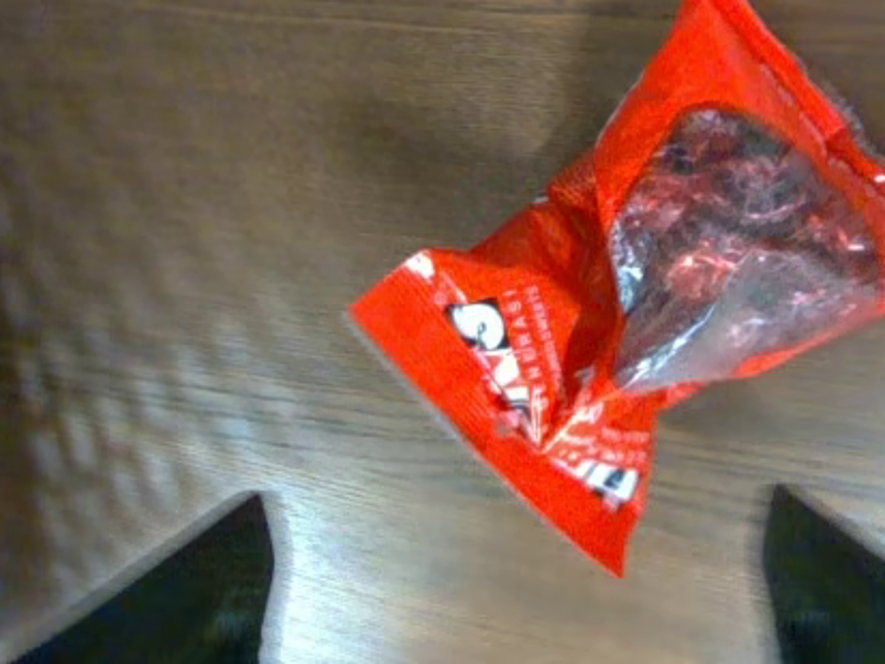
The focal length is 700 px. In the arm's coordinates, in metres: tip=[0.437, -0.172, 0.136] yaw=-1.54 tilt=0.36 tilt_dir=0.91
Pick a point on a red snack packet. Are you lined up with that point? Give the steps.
Red snack packet: pixel (493, 313)
Spot straight below the gripper: (616, 335)
Offset right in the image ≈ -0.034 m
Offset up in the image ≈ 0.002 m
Image right, in the arm's axes = (cos(yaw), sin(yaw)) = (cos(-1.54), sin(-1.54)) = (0.031, -1.000)
Image up, in the arm's axes = (-sin(yaw), cos(yaw)) = (1.000, 0.031)
Move = offset right × image right + offset up × image up = -0.034 × (0.031, -1.000) + 0.002 × (1.000, 0.031) = (0.001, 0.034) m
Target = tip + move = (0.437, -0.172) + (0.001, 0.034) = (0.438, -0.138) m
Distance to move = √(0.001² + 0.034²) = 0.034 m
Lined up (within 0.02 m)? 0.034 ≥ 0.02, so no
